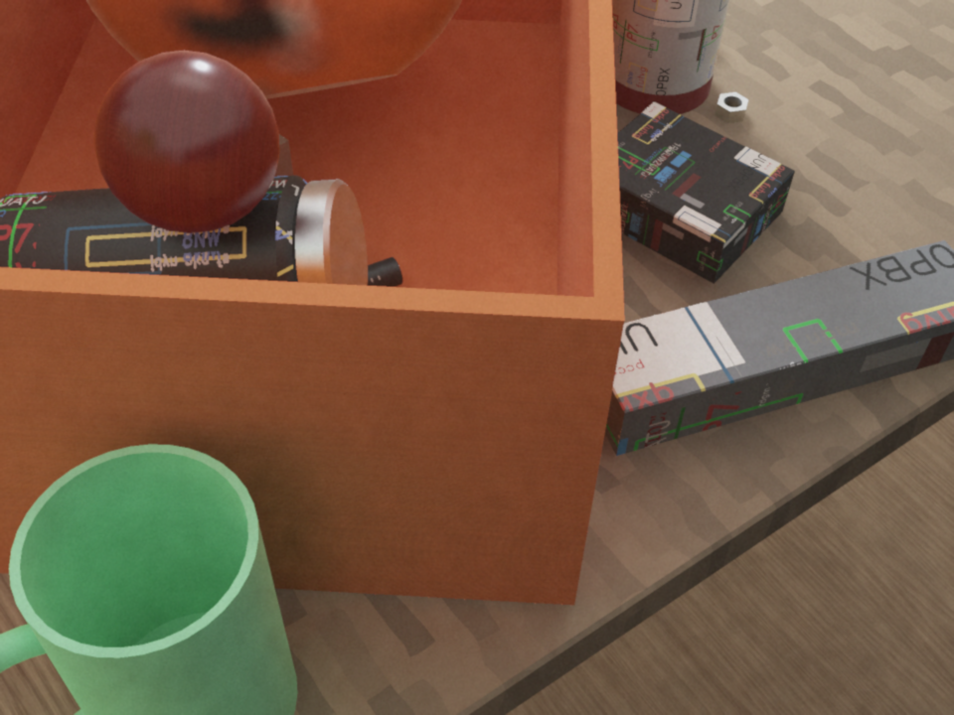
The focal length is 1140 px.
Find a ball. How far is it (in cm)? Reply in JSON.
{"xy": [187, 142], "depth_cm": 39.4}
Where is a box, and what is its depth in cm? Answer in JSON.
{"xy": [781, 346], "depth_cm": 49.9}
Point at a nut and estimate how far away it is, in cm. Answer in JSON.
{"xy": [731, 107], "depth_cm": 64.4}
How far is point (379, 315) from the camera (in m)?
0.33
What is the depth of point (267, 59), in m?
0.50
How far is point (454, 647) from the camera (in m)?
0.44
